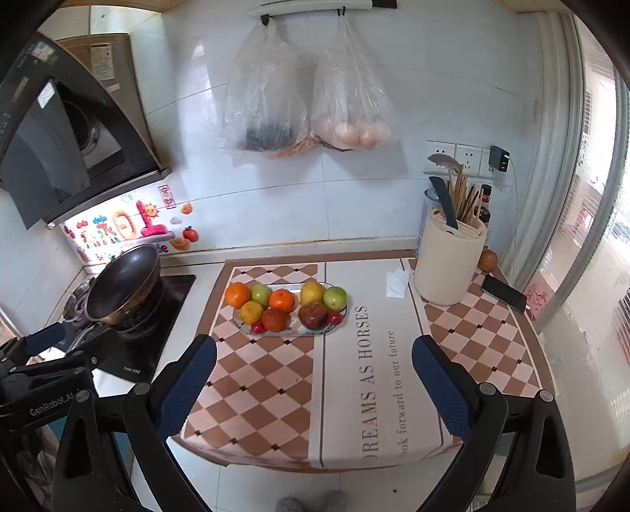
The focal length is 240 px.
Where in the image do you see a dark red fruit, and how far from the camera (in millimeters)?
(312,315), 512 millimeters

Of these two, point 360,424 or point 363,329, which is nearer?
point 360,424

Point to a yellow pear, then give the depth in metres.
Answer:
[312,292], 0.562 metres

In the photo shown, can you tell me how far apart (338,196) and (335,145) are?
0.174m

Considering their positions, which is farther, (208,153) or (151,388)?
(208,153)

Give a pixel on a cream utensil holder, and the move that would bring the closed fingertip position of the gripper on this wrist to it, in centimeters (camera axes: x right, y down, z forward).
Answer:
[449,261], offset (29.7, -5.0, 34.5)

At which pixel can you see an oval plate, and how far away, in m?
(240, 321), 0.567 m

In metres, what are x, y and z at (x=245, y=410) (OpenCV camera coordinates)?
(-0.137, 0.289, 0.418)

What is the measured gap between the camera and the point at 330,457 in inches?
13.31

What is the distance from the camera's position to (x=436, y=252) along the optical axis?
49.1 cm

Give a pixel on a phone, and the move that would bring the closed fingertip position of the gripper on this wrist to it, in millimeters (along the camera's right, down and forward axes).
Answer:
(503, 292), offset (541, 34, 406)

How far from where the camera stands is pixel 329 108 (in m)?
0.407

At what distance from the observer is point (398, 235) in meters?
0.713

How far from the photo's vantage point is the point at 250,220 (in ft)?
2.276

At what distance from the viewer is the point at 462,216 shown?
1.536ft

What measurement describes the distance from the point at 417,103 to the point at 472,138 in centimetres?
18.7

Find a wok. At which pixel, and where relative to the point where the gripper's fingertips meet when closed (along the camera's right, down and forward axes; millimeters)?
(124,284), offset (-637, 18, 507)

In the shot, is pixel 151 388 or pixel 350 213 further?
pixel 350 213

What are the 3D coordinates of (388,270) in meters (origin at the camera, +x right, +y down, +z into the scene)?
(0.215, 0.007, 0.674)

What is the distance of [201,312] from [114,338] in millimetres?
341

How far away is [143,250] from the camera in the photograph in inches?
25.73

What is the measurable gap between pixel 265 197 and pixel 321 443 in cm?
60.3

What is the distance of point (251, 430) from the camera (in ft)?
1.266
